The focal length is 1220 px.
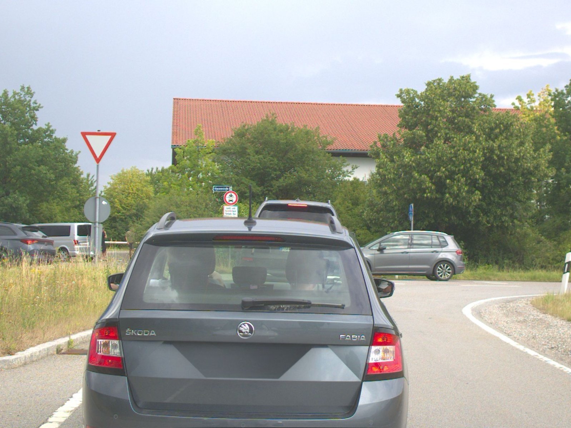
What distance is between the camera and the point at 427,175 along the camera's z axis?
49285mm

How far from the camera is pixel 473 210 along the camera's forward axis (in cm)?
5052

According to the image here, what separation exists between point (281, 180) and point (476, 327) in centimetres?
3970

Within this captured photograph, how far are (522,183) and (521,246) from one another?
16.8 feet

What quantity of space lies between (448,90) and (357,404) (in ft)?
151

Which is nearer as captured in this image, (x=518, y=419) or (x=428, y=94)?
(x=518, y=419)

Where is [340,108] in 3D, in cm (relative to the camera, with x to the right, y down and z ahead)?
(350, -669, 7799)

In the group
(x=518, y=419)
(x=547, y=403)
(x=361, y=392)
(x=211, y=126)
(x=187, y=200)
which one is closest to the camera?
(x=361, y=392)

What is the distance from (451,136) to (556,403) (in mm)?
40375

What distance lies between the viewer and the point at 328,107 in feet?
257

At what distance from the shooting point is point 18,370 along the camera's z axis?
11348 millimetres

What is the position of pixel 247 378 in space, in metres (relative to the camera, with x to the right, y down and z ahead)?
(-0.17, 0.73, 5.48)

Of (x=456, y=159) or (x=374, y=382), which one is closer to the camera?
(x=374, y=382)

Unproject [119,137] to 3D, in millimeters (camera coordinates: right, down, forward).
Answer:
(-3735, -1703, 27384)

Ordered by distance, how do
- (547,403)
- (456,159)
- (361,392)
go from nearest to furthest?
(361,392)
(547,403)
(456,159)

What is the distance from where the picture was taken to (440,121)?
50911 mm

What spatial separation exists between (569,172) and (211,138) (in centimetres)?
1759

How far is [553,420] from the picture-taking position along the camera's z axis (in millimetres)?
9483

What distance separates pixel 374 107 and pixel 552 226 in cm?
2328

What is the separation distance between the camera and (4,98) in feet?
215

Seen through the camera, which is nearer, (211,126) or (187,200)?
(187,200)

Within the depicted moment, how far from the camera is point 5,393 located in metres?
9.90

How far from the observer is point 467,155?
49.6 metres
